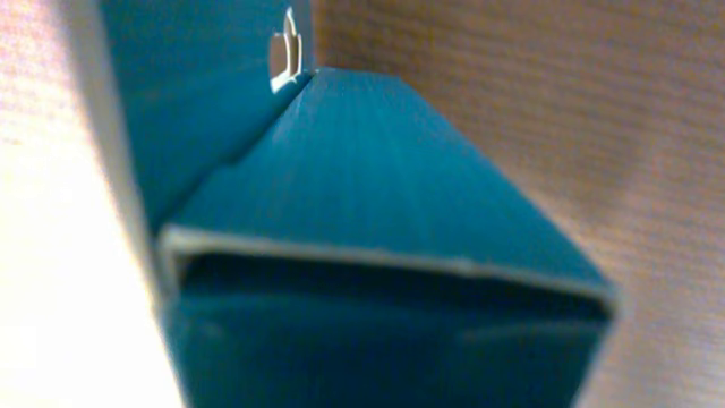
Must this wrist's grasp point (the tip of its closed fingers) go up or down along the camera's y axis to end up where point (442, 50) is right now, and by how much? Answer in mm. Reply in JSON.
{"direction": "up", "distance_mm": 69}

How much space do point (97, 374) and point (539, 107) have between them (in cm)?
16.9

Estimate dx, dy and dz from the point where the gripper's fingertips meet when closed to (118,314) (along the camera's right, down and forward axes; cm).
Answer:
(-8.0, 0.2, 2.4)

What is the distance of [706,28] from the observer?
0.262 feet

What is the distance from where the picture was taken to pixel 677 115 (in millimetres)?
88

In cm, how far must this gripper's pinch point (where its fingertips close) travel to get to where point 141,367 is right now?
9.0

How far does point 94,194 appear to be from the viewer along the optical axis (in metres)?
0.10

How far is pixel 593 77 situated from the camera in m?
0.09

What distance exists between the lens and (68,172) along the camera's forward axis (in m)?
0.10

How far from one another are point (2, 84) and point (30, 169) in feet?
0.07

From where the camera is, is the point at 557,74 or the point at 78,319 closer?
the point at 557,74

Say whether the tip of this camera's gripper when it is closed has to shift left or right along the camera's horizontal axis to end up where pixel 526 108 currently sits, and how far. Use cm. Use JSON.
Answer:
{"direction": "right", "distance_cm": 4.0}

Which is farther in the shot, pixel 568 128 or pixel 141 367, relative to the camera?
pixel 141 367

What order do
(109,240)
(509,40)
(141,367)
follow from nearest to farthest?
(509,40) < (109,240) < (141,367)

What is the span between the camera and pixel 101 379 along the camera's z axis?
13.4cm

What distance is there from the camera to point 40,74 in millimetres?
86

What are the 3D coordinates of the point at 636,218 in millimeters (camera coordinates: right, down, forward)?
(75, 4, 100)

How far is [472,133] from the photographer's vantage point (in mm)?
91

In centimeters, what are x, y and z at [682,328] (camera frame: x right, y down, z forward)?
(10.2, 4.0, 11.7)

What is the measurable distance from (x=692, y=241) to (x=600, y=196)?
0.03 meters

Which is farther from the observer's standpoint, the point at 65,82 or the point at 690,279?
the point at 690,279

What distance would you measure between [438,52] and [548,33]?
24 mm

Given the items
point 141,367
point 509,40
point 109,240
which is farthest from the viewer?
point 141,367

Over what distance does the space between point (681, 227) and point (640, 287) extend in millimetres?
21

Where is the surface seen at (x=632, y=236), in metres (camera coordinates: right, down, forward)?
(0.075, 0.009, 0.103)

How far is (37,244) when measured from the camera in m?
0.11

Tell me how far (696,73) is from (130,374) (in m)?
0.19
